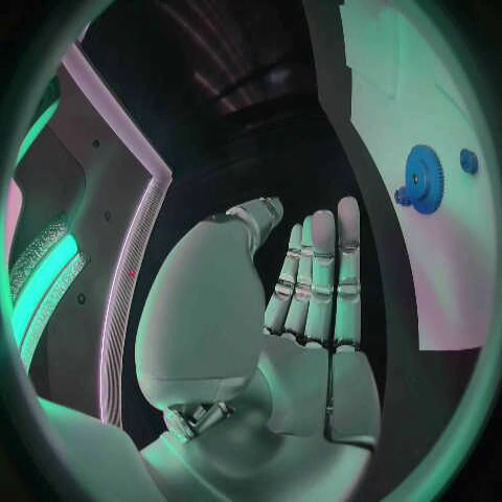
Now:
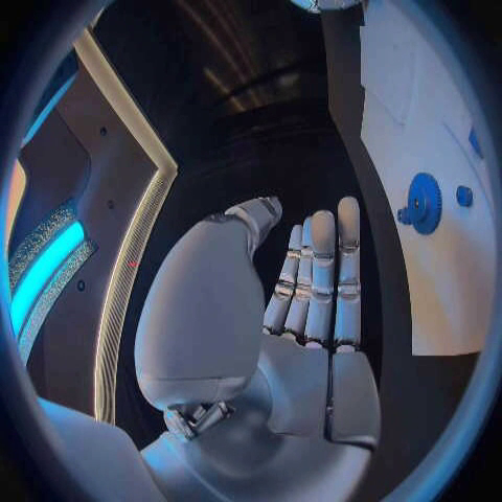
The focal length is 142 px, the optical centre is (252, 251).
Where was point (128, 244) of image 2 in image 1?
[126, 253]
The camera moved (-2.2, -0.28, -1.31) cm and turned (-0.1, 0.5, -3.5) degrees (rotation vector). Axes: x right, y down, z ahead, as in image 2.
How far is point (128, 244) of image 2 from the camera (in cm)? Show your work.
Same point in image 1: (126, 253)
Lens distortion: too large to triangulate
Depth by eye ≈ 105.2 cm
